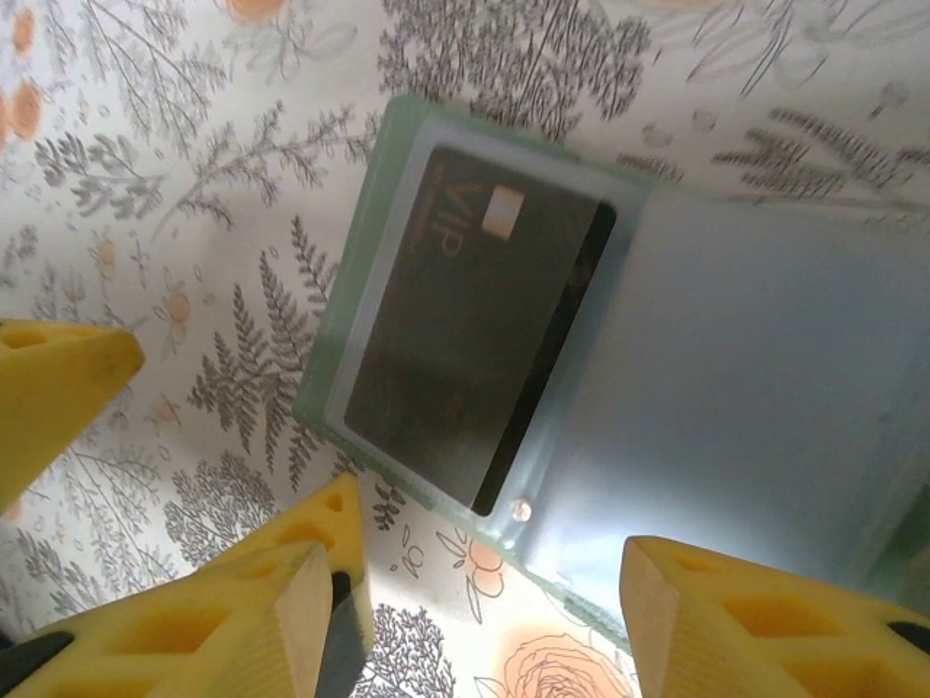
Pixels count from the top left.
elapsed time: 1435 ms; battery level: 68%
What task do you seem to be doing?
Handling a card in a clear holder

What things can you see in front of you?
I can see a dark card in a clear sleeve with green edges, a patterned floral surface, and yellow gripper fingers.

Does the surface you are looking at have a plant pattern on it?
Yes, it is printed with leaves and flowers.

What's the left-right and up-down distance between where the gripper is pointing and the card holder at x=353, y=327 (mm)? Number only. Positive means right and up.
[-35, 5]

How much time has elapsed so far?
1435 ms

